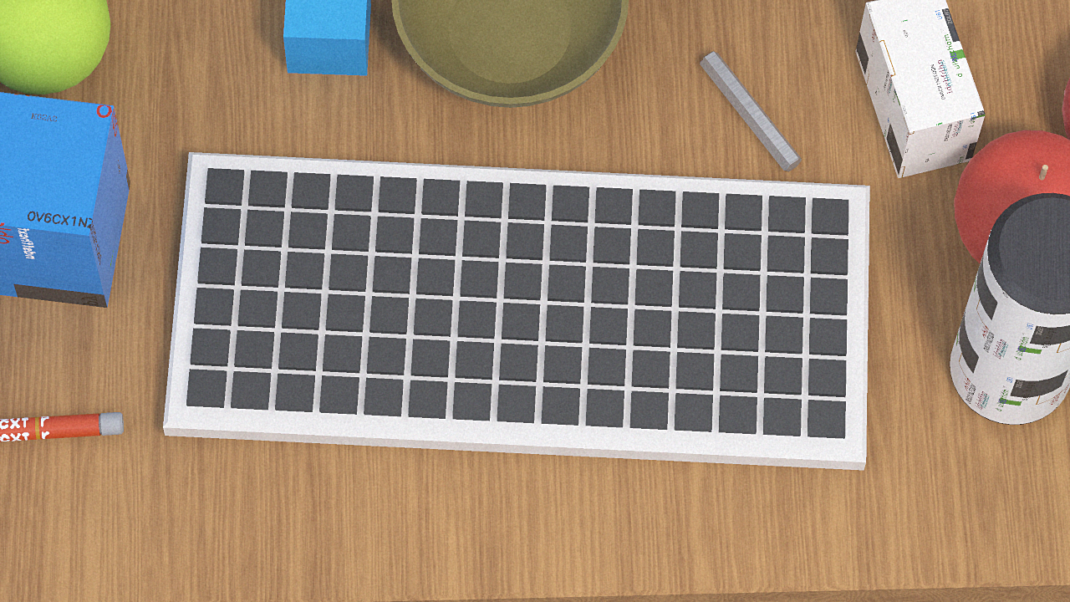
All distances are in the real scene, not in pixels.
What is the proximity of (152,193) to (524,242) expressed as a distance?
168 millimetres

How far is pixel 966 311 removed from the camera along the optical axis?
1.501 meters

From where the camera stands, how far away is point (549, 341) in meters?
1.546

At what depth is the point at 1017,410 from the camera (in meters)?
1.529

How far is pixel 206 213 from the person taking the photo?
5.132ft

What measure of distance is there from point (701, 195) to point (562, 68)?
0.090 m

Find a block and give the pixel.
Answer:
[327,36]

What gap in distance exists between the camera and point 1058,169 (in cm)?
153.0

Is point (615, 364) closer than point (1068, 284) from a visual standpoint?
No

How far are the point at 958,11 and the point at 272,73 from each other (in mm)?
312

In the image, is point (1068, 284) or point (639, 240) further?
point (639, 240)

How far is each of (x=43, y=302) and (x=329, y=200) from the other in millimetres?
133

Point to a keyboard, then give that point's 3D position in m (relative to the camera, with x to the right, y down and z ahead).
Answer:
(522,311), at (-0.006, 0.005, 1.548)

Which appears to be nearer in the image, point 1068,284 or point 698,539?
point 1068,284

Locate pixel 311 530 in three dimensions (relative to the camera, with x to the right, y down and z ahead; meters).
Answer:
(-0.095, 0.098, 1.527)

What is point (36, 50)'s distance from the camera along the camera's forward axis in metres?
1.558

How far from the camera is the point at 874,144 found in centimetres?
160.0

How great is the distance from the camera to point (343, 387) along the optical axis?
5.032 ft

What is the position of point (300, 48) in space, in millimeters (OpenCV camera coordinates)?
(-104, -112, 1586)
